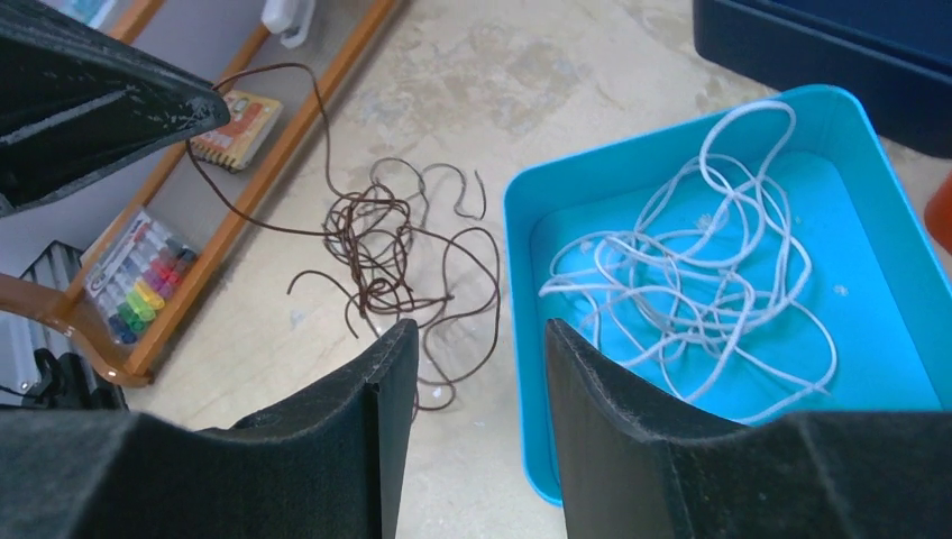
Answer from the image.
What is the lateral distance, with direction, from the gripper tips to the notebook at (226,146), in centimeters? left: 25.8 centimeters
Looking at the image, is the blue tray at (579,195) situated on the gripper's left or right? right
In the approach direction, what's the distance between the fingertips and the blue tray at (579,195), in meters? 0.159 meters
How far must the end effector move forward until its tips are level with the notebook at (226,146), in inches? 12.8 inches
